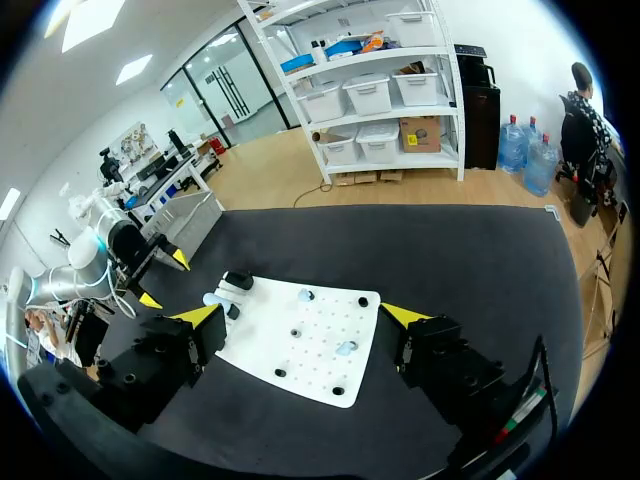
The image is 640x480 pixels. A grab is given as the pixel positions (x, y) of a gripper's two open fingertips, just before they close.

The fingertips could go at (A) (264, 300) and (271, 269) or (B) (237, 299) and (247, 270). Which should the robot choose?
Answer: B

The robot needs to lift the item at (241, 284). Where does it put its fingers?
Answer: [[240, 301], [249, 269]]

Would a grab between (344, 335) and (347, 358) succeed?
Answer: Yes

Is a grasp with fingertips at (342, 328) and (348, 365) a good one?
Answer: Yes

